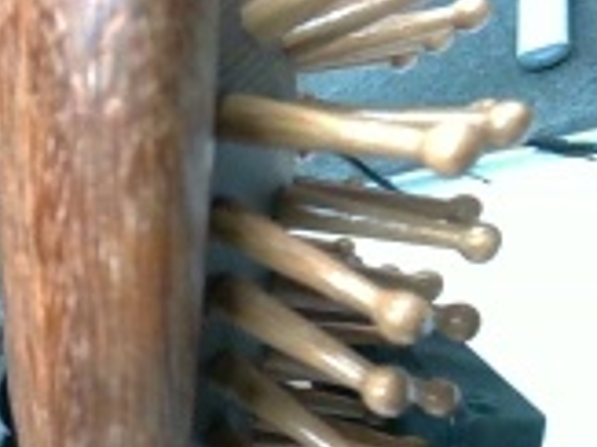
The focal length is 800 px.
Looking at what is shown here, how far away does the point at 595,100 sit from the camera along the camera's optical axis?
122.7 cm

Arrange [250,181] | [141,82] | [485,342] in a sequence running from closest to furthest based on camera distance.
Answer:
[141,82]
[250,181]
[485,342]

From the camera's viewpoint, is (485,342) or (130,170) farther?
(485,342)

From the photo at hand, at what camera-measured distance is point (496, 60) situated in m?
1.376

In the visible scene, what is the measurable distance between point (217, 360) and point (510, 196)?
0.277 meters

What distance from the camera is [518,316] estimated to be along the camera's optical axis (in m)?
0.304

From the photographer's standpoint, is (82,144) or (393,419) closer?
(82,144)

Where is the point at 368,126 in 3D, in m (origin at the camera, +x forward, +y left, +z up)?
(0.068, -0.005, 0.008)

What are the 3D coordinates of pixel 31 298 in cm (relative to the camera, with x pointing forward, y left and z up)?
(5.8, 2.0, -0.6)

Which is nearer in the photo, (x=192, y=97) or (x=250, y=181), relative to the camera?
(x=192, y=97)

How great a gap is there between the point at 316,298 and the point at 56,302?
3.1 cm

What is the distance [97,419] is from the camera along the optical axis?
6.1 centimetres

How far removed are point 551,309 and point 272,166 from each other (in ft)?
0.791

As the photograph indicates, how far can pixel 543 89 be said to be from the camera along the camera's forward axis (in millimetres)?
1286

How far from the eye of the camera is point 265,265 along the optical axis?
8.1 centimetres

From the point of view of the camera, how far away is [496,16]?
1.448m

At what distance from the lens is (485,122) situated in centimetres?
6.7

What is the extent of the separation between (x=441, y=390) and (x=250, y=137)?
3.0 cm

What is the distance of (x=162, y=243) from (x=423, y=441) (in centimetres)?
3.9

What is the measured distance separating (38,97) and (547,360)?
25.9cm

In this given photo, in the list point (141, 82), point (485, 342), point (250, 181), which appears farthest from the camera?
point (485, 342)

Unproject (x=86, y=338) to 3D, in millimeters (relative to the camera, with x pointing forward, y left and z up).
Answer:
(58, 16, -9)

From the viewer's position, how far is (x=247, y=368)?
0.262ft
